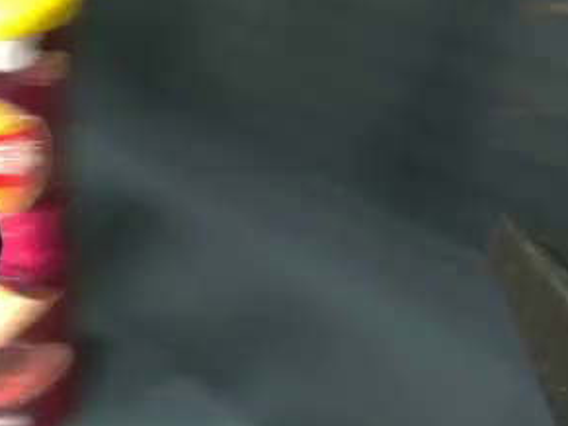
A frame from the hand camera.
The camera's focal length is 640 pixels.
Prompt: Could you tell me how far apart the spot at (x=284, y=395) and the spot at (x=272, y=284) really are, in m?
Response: 0.101 m

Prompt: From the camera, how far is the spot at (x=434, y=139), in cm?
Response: It's 39.3 cm away.

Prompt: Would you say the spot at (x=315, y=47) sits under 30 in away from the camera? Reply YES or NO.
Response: YES

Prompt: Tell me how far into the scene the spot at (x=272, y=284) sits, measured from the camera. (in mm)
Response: Estimated at 450 mm.

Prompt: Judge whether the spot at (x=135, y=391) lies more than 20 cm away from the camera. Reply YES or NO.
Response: YES

